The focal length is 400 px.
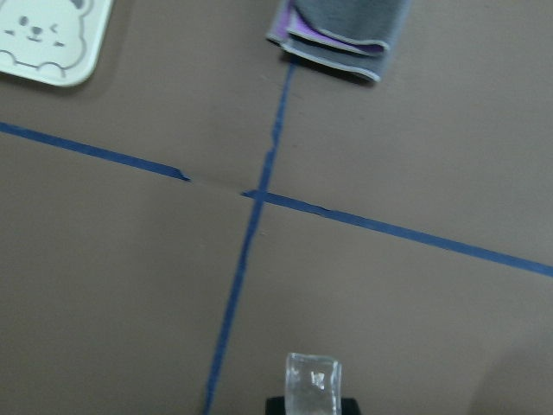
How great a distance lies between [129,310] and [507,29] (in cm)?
47.3

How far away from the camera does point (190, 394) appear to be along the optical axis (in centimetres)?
39.5

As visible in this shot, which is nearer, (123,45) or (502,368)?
(502,368)

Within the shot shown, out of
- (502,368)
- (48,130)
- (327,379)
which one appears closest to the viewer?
(327,379)

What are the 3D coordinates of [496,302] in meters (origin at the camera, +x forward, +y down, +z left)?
(0.388, 0.093, -0.213)

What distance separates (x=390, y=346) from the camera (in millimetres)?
390

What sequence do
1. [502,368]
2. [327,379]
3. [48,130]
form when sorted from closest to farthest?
[327,379]
[502,368]
[48,130]

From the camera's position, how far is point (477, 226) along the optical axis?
15.43 inches

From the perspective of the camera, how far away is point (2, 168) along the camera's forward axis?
1.357 ft

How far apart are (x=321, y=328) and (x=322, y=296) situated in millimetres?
31

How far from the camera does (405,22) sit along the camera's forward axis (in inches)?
15.85

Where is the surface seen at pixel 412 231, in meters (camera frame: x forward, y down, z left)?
(0.394, 0.025, -0.133)

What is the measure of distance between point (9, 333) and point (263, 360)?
10.31 inches

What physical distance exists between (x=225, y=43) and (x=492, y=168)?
0.29 m

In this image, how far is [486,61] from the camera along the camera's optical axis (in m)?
0.40

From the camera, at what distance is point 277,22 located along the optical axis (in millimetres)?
406

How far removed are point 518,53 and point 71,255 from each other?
1.621 ft

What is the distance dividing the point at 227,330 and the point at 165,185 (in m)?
0.16

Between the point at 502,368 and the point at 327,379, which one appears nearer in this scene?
the point at 327,379

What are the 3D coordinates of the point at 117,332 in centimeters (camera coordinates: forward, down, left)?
(40.1, 12.7, 16.1)

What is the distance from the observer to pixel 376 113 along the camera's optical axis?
0.40 m

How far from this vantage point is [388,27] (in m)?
0.38
